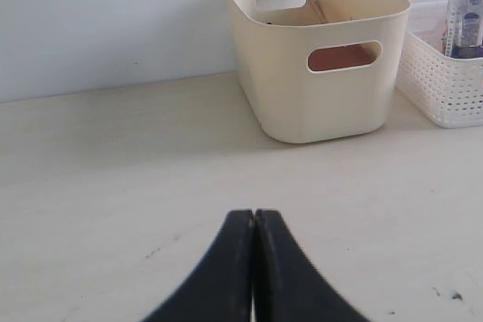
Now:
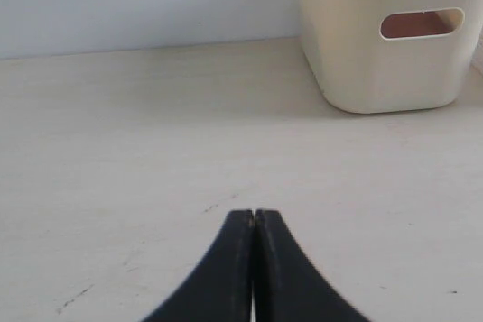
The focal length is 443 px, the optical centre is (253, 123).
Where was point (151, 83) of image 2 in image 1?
[88, 128]
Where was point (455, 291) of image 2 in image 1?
[393, 312]
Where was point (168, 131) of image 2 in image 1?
[106, 176]
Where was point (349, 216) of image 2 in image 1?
hidden
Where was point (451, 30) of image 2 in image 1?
[372, 60]
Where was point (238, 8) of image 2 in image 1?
[175, 47]
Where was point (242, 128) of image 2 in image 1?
[183, 167]
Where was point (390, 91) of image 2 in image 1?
[323, 120]
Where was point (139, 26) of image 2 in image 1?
[73, 71]
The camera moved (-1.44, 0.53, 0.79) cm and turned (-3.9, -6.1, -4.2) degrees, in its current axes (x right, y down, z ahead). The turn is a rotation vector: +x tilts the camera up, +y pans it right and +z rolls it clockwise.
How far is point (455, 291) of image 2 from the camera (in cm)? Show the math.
Match in image 1: (393, 312)
Lens distortion: small
With the camera's turn undone = (393, 312) rotated by (3.9, 6.1, 4.2) degrees = (429, 295)
Parallax in x = 429 − 455 = -26 px
Pixels from centre = 429 − 253 = 176 px
Depth = (focal length × move right − pixels from centre × move ahead) / parallax = (443 × (-1.44) − 176 × 0.79) / (-26) = (-637.92 − 139.04) / (-26) = -776.96 / (-26) = 29.9 cm
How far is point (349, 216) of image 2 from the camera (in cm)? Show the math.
Match in image 1: hidden, so can't triangulate
Depth by eye ≈ 36.3 cm
